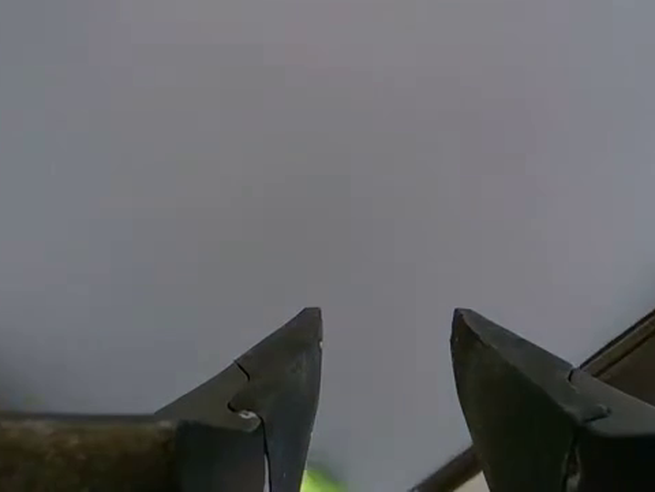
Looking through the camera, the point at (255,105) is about 17.4 centimeters away.
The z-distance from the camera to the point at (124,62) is 16.0 centimeters.
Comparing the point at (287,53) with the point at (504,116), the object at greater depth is the point at (504,116).
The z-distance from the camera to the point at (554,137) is 20.3 centimeters.
